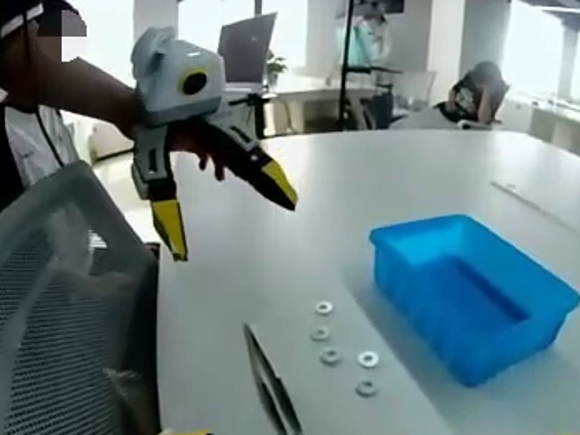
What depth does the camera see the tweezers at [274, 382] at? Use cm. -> 23.6 cm.
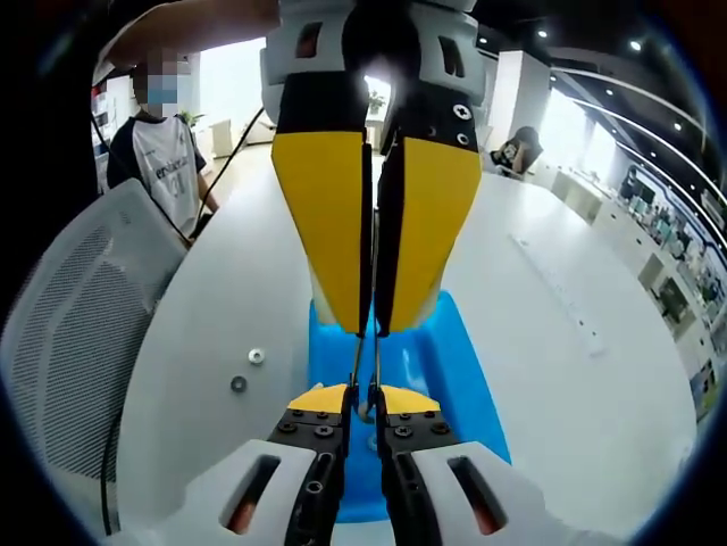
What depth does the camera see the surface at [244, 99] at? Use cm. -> 267.1 cm.
